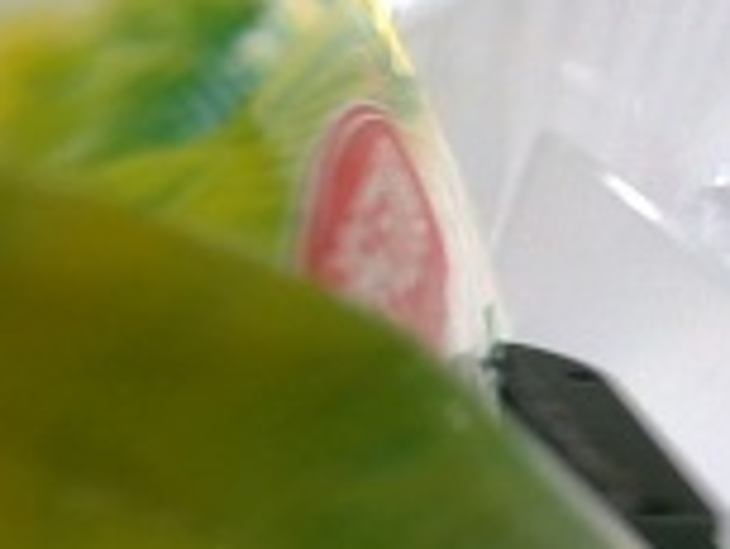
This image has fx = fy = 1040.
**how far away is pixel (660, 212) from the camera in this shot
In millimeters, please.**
240mm

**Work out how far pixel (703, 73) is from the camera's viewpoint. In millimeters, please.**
221mm

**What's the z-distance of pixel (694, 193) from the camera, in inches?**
10in

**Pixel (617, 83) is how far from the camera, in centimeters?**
20cm

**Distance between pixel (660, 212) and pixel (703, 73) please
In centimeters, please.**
3cm

